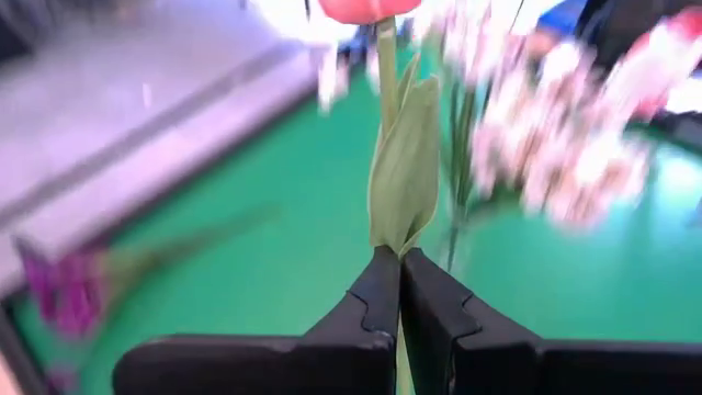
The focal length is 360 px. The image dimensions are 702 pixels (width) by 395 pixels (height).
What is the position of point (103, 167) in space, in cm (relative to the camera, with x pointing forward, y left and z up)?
(170.3, 121.1, 16.3)

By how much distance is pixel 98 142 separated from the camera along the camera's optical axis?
180.1 centimetres

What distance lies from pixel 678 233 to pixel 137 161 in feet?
6.434

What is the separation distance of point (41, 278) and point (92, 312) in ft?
0.223

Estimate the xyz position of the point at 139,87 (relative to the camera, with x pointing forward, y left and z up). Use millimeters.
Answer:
(2044, 1243, 660)

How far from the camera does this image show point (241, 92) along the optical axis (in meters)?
2.029

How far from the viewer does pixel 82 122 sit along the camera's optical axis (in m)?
1.878

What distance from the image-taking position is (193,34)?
236.1 centimetres

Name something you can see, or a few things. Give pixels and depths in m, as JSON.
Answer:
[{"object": "leaf", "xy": [402, 189], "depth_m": 0.113}]

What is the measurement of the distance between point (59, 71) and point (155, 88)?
63.9 cm

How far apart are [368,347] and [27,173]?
2263 mm

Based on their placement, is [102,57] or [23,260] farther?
[102,57]

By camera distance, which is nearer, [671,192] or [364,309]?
[364,309]

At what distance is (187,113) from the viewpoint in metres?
1.923

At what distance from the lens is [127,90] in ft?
6.659

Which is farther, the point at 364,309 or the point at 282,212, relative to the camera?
the point at 282,212

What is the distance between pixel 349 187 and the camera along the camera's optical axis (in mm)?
525

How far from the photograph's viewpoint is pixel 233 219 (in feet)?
1.622
